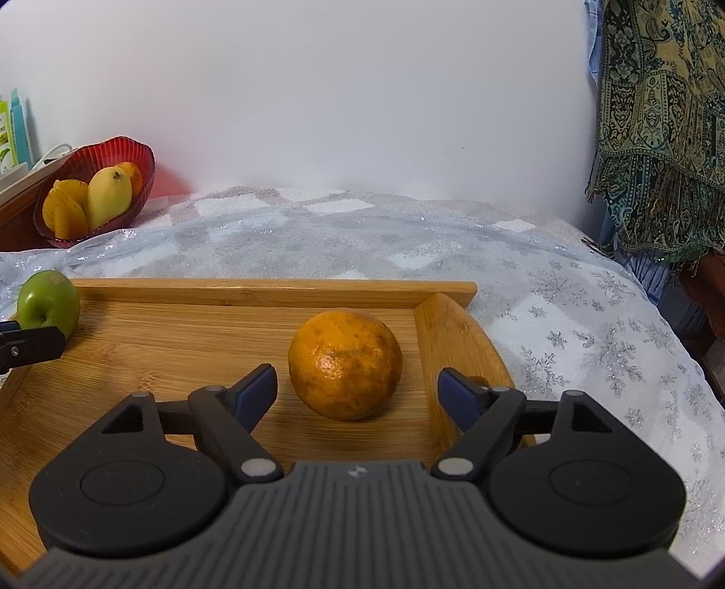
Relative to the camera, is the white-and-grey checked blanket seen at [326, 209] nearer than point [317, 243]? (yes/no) no
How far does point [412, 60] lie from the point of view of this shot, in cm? Close to 40.2 centimetres.
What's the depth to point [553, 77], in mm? Roughly 386 millimetres.
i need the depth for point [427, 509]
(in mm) Roughly 45 millimetres.
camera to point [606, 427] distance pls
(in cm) Somewhere near 6.4 centimetres.
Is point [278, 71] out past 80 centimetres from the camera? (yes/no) no
